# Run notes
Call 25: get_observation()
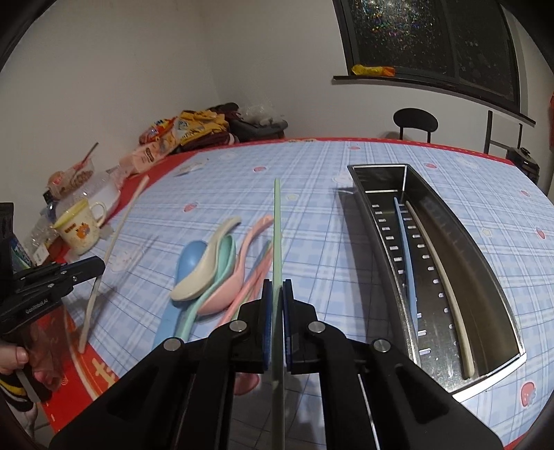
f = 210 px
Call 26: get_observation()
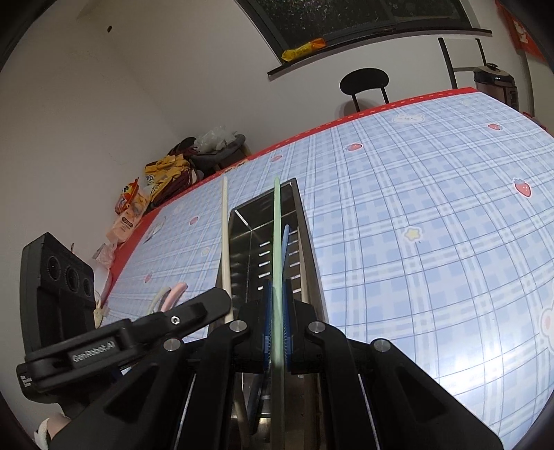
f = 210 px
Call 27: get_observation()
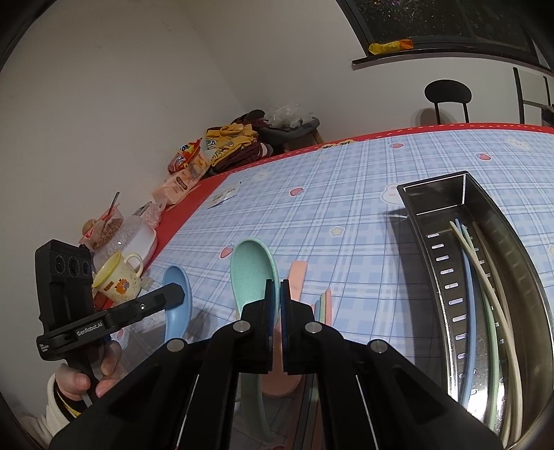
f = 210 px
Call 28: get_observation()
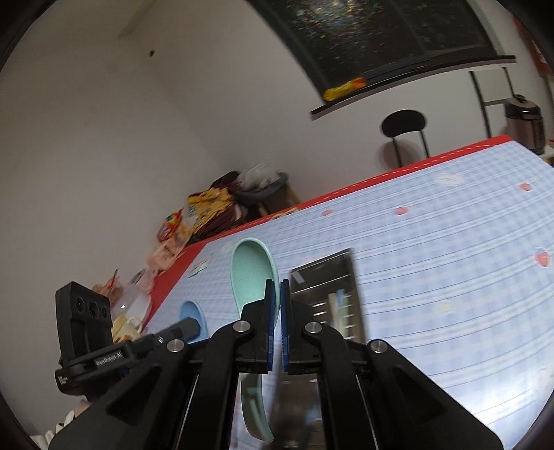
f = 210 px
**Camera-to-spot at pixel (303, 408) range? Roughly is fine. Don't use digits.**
One hundred sixty-six millimetres.

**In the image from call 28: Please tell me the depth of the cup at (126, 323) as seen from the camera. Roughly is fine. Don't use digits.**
Four hundred twenty-six millimetres.

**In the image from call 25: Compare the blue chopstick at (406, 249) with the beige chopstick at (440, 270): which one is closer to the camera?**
The beige chopstick.

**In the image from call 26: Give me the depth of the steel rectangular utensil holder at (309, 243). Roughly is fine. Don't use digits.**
One hundred seventy-one millimetres.

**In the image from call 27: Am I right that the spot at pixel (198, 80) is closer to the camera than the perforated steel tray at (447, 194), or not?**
No.

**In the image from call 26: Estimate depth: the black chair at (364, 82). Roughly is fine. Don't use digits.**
Seven hundred forty-seven millimetres.

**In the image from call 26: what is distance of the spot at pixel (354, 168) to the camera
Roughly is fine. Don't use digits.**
Two hundred eighty-three millimetres.

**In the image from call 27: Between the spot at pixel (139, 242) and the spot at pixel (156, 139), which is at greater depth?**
The spot at pixel (156, 139).

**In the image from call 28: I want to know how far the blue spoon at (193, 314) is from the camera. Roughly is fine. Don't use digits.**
One hundred eighty-three millimetres.

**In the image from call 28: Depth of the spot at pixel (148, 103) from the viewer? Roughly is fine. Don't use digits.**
One thousand forty-three millimetres.

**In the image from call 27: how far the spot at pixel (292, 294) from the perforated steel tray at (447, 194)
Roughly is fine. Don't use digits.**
Two hundred thirteen millimetres.

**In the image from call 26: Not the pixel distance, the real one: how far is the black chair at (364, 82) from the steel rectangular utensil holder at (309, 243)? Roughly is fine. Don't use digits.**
Nine hundred eighty-two millimetres.

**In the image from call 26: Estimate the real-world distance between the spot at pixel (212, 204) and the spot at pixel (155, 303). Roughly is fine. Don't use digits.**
Two hundred forty-six millimetres.

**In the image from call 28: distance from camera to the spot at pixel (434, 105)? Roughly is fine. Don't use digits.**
Seven hundred seventy-two millimetres.

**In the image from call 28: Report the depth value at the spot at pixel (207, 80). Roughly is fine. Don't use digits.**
One thousand one hundred six millimetres.

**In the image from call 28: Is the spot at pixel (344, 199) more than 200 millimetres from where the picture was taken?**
Yes.

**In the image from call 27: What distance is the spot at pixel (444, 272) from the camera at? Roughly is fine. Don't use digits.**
One hundred forty-six millimetres.

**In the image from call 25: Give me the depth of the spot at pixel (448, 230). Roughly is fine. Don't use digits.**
One hundred sixty-three millimetres.

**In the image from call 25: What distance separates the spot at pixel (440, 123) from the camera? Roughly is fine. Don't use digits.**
Eight hundred seventy-four millimetres.

